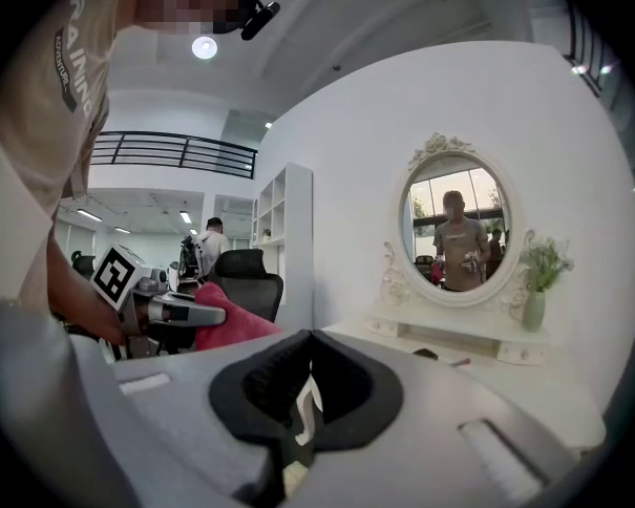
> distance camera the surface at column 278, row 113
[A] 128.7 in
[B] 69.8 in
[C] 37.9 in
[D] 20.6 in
A
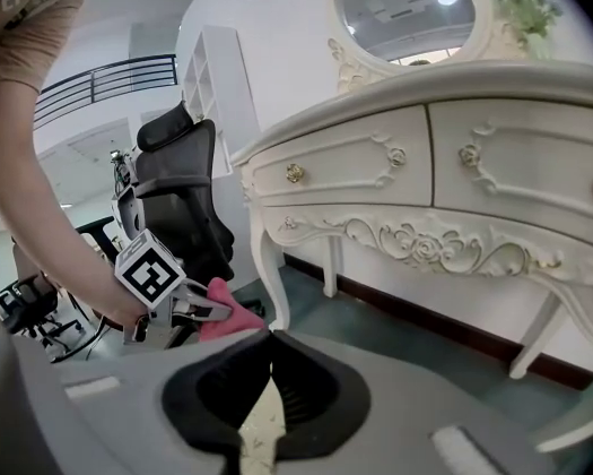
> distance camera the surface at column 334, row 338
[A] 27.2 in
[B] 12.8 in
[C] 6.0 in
A
